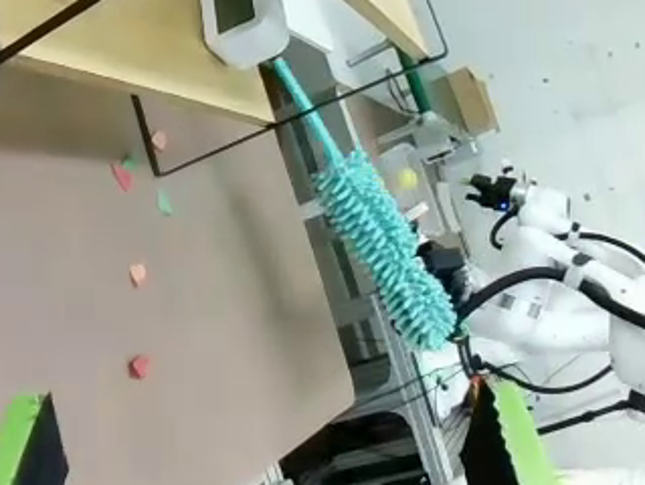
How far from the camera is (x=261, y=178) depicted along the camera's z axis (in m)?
1.102

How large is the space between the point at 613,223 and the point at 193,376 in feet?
10.217

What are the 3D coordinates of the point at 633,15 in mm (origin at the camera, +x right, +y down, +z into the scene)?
(1577, -1081, 3305)

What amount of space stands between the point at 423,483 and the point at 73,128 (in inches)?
71.27

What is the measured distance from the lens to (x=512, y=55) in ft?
11.690

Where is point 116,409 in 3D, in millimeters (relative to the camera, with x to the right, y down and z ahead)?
(-184, 154, 639)

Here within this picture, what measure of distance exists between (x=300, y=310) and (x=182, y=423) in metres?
0.382

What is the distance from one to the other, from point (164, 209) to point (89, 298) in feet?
0.645

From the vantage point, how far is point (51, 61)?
1.440 feet

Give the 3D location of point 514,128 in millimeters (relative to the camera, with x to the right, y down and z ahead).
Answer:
(978, -558, 3591)

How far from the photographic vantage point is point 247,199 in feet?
3.376

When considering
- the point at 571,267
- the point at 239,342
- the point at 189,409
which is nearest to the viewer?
the point at 189,409

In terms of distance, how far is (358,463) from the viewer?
2.747 meters

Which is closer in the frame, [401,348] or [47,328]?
[47,328]

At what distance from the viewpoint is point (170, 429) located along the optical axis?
0.704 metres

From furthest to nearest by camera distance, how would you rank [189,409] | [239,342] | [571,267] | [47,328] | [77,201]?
1. [571,267]
2. [239,342]
3. [189,409]
4. [77,201]
5. [47,328]

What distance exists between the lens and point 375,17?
1.787 feet

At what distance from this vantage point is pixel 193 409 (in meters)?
0.753

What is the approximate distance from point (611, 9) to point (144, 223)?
128.24 inches

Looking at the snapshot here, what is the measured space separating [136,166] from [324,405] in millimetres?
462

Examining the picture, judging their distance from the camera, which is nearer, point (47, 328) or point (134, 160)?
point (47, 328)

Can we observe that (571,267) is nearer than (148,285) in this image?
No

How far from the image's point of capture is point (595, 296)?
1.025 m
